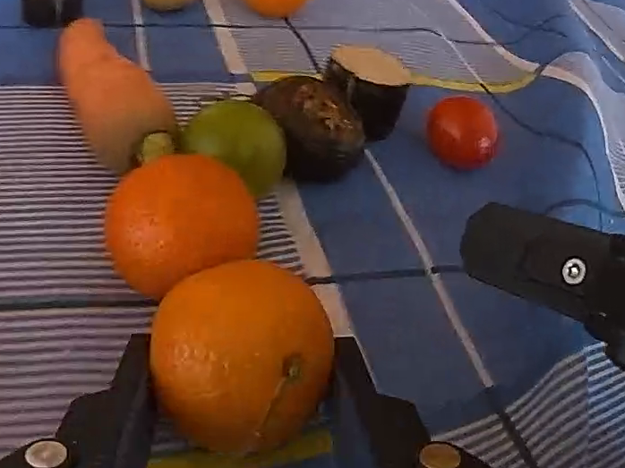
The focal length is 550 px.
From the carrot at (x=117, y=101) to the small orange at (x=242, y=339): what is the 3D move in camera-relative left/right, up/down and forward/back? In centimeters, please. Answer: 3.8 cm to the right; 5.7 cm down; 6.5 cm back
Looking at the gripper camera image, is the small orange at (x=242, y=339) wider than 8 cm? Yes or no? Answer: no
